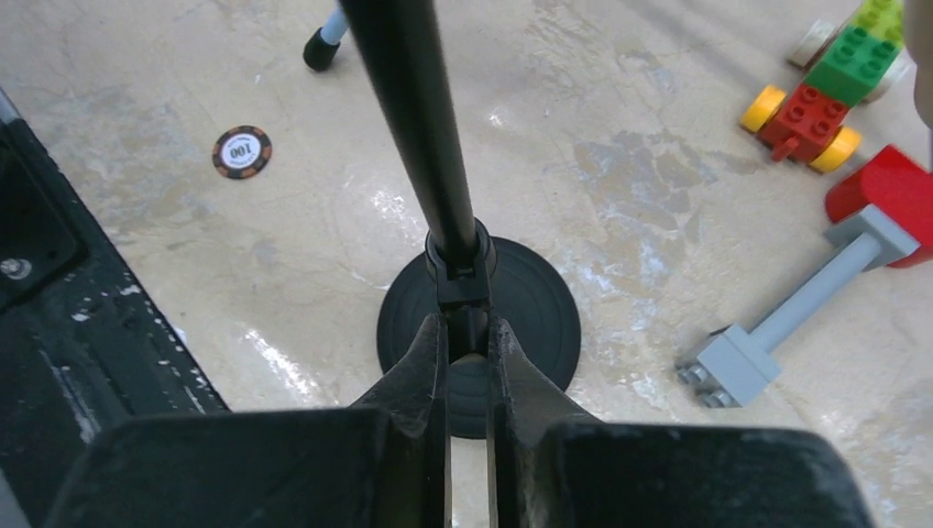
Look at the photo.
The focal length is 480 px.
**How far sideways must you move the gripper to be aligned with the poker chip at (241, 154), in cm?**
Left by 15.4 cm

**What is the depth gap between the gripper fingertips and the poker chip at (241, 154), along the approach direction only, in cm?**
~19.3 cm

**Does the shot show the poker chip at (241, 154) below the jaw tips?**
No

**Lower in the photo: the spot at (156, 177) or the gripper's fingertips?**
The gripper's fingertips

